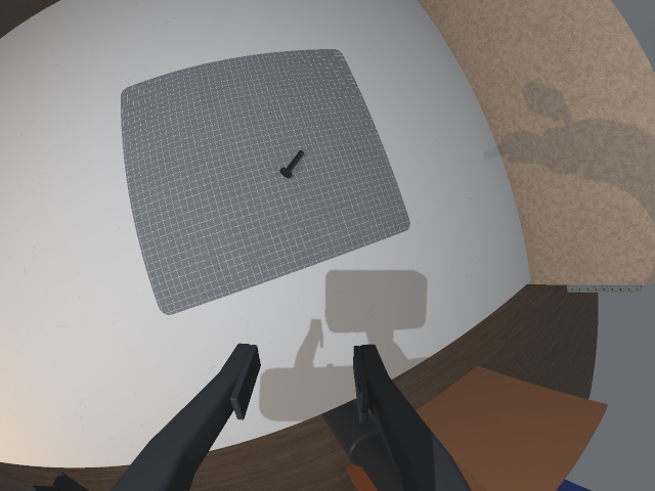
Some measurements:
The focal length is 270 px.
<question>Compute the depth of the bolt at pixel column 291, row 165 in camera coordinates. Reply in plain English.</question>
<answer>The distance from the camera to the bolt at pixel column 291, row 165 is 378 mm.</answer>
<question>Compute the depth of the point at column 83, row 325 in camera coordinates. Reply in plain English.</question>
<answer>The distance from the camera to the point at column 83, row 325 is 270 mm.</answer>
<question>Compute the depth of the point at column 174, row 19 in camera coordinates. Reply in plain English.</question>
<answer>The distance from the camera to the point at column 174, row 19 is 335 mm.</answer>
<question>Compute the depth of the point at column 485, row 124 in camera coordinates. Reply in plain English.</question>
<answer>The distance from the camera to the point at column 485, row 124 is 558 mm.</answer>
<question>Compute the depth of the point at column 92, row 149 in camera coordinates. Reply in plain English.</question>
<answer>The distance from the camera to the point at column 92, row 149 is 290 mm.</answer>
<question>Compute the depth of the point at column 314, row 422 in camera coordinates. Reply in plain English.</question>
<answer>The distance from the camera to the point at column 314, row 422 is 1223 mm.</answer>
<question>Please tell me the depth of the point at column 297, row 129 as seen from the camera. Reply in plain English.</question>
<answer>The range from the camera to the point at column 297, row 129 is 399 mm.</answer>
